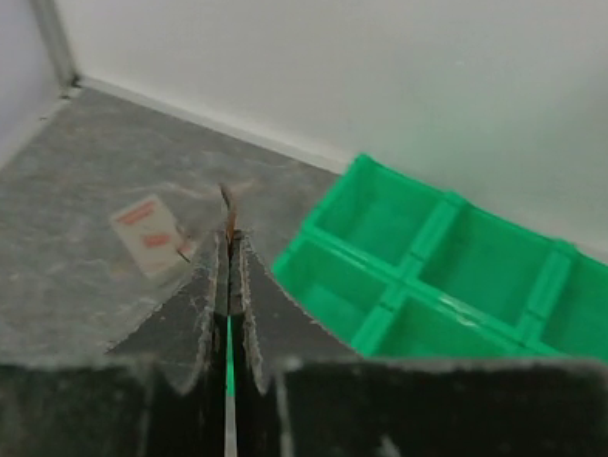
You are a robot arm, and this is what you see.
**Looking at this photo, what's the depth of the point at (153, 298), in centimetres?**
roughly 70.4 cm

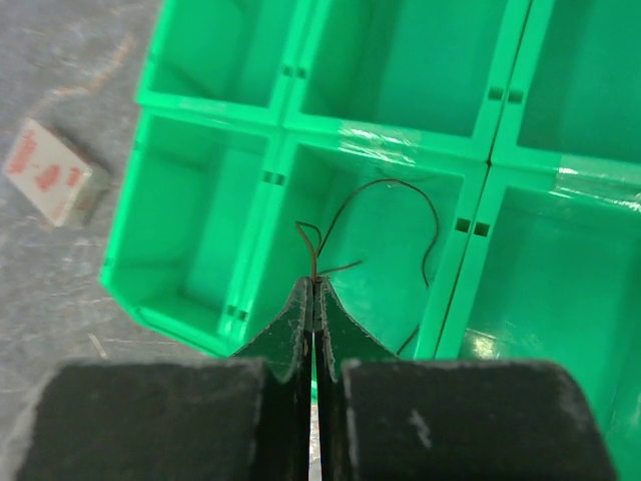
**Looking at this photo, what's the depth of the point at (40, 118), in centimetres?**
roughly 44.2 cm

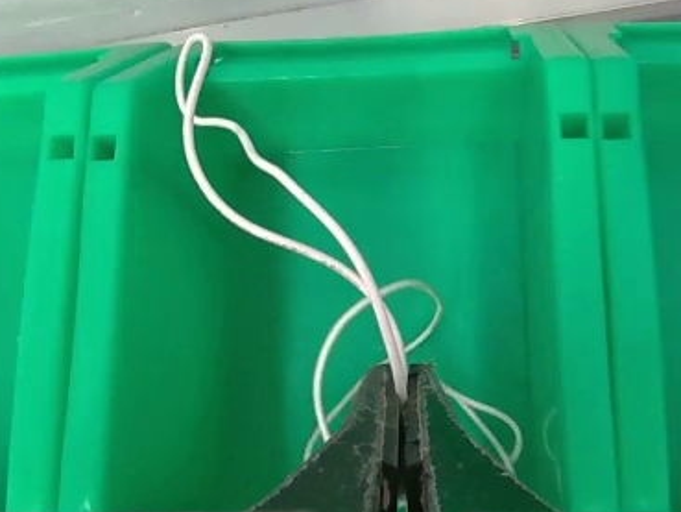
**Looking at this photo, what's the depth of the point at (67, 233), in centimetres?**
roughly 17.6 cm

